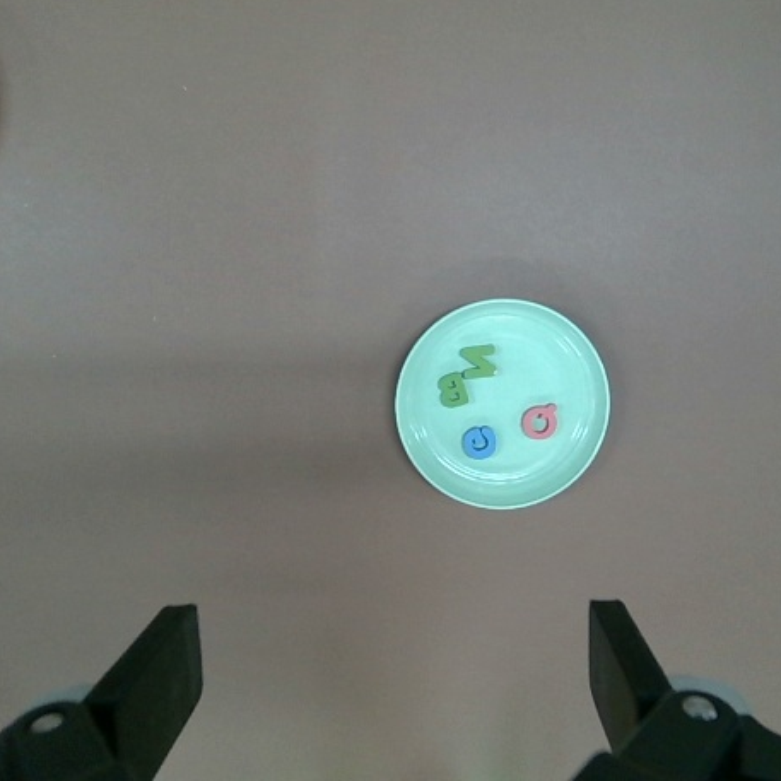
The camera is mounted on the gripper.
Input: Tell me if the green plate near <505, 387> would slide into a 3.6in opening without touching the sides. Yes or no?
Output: no
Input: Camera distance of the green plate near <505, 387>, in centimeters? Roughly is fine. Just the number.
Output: 63
